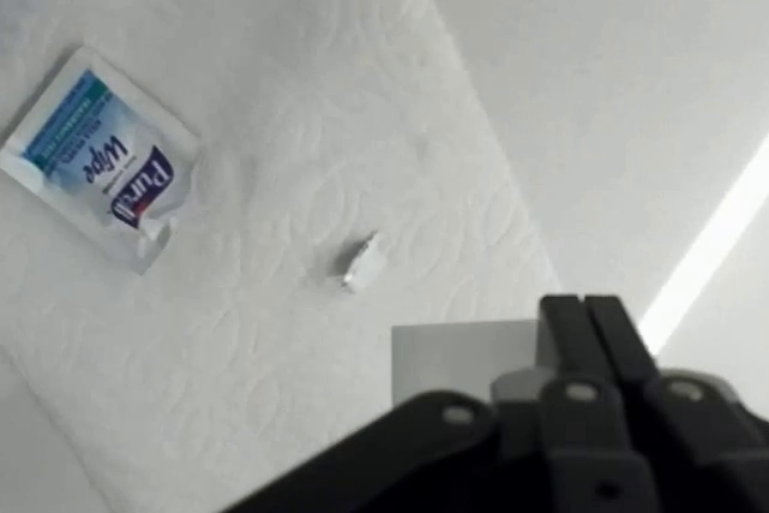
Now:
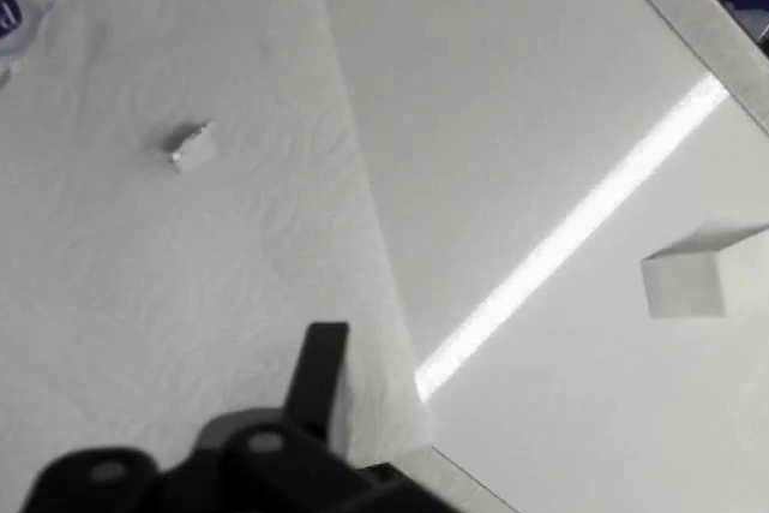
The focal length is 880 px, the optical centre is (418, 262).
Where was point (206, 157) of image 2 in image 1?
[377, 271]
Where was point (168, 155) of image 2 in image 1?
[340, 278]
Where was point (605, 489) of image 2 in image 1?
out of view
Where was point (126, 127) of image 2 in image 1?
[292, 258]
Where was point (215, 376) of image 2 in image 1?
hidden
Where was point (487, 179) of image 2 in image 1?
[681, 232]
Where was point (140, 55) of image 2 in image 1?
[294, 182]
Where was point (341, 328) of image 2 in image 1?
moved
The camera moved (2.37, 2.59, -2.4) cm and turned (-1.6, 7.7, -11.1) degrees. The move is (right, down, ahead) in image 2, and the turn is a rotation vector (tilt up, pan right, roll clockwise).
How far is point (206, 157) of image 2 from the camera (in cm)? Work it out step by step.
In image 1: (377, 271)
Lens distortion: small
Corrected for the turn = (377, 271) rotated by (1.6, -7.7, 11.1) degrees = (259, 227)
Shift in y = 227 - 157 = 70 px
Pixels from centre = 227 - 262 = -35 px
Depth = (focal length * move down - pixels from centre * move ahead) / shift = (880 * 2.59 - (-35) * (-2.4)) / 70 = (2279.2 - 84) / 70 = 2195.2 / 70 = 31.4 cm
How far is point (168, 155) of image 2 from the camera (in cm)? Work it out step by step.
In image 1: (340, 278)
Lens distortion: small
Corrected for the turn = (340, 278) rotated by (1.6, -7.7, 11.1) degrees = (220, 226)
Shift in y = 226 - 155 = 71 px
Pixels from centre = 226 - 262 = -36 px
Depth = (focal length * move down - pixels from centre * move ahead) / shift = (880 * 2.59 - (-36) * (-2.4)) / 71 = (2279.2 - 86.4) / 71 = 2192.8 / 71 = 30.9 cm
